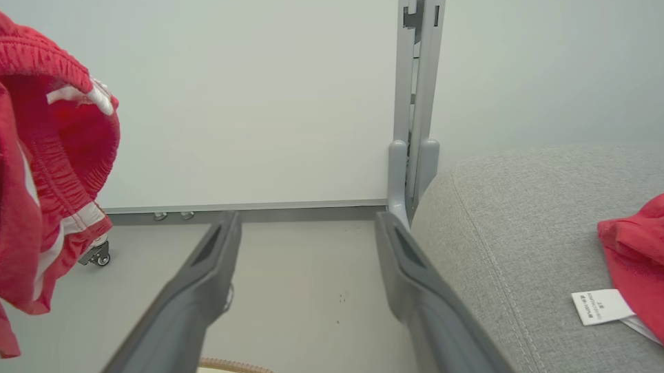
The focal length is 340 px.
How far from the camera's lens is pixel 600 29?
2.144 ft

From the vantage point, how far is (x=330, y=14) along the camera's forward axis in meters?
0.645

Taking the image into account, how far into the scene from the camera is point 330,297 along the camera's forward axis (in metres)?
0.707

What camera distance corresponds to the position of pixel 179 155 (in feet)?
2.635

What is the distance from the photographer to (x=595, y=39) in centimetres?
66.2

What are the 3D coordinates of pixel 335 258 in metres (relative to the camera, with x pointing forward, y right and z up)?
(0.801, 0.008, -0.170)

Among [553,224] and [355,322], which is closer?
[553,224]

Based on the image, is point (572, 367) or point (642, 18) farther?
point (642, 18)

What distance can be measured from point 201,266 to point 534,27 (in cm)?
76.3

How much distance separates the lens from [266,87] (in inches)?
28.21

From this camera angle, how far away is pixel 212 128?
0.765m

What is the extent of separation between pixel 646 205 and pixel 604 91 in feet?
1.694

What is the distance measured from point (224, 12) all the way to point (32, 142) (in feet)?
1.901

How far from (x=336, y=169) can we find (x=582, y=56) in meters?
0.524

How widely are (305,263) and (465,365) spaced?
74.6cm

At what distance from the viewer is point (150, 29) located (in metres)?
0.652

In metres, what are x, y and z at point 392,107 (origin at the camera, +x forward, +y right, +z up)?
(0.739, 0.126, 0.169)

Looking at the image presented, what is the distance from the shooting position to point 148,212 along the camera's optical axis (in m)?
0.902

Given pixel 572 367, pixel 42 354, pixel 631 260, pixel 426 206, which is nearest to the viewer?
pixel 572 367

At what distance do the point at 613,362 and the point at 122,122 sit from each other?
2.951 feet

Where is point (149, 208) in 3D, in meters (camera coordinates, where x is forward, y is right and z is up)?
(0.891, -0.508, -0.061)

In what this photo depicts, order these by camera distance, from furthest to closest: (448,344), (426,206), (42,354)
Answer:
(42,354)
(426,206)
(448,344)
